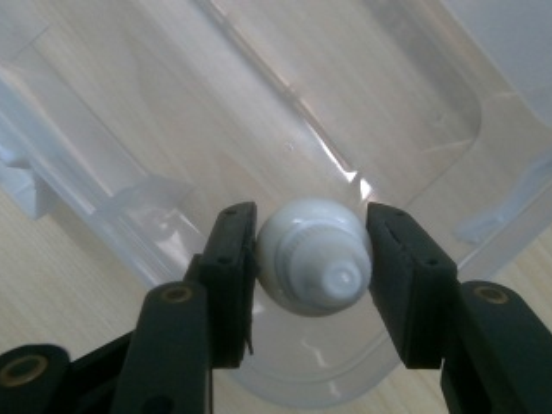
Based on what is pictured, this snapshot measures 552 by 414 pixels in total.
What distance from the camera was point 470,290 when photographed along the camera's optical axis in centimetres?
7.1

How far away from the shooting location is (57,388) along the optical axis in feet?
0.172

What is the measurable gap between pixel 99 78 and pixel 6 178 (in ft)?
0.272

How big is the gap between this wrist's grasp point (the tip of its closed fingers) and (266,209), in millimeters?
108

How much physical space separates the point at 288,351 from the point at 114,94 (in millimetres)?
181

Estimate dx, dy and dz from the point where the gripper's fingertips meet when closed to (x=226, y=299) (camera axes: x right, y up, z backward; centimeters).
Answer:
(-1.8, -1.0, 3.7)

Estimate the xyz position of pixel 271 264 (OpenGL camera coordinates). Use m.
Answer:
(-0.001, -0.014, -0.090)

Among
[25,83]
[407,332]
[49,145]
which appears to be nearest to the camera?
[407,332]

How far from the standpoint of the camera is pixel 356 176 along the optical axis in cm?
22.2

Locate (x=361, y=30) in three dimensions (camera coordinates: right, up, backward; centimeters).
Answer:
(5.0, 10.4, -21.9)

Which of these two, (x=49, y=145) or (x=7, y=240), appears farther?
(x=7, y=240)

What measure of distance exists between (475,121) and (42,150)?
0.225 meters

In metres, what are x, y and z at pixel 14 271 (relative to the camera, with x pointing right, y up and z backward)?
(-0.150, -0.037, -0.212)

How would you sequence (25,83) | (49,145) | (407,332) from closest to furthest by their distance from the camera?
1. (407,332)
2. (49,145)
3. (25,83)

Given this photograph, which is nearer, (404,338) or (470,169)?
(404,338)

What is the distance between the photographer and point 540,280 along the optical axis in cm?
23.4

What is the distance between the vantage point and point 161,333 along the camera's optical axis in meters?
0.060

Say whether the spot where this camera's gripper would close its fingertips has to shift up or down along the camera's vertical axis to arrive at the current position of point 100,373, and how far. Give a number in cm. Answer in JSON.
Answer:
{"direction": "down", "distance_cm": 2.0}

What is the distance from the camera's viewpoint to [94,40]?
0.210 meters

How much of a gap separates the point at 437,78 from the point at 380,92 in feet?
0.117

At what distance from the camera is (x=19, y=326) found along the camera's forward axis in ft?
0.698

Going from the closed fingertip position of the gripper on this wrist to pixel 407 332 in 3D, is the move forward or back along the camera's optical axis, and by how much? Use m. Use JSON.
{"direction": "back", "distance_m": 0.035}

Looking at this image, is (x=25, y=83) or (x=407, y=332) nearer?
(x=407, y=332)

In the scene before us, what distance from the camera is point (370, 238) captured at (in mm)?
98

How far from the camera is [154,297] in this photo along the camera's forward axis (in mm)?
69

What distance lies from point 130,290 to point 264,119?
0.414 feet

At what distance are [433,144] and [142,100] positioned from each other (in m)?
0.173
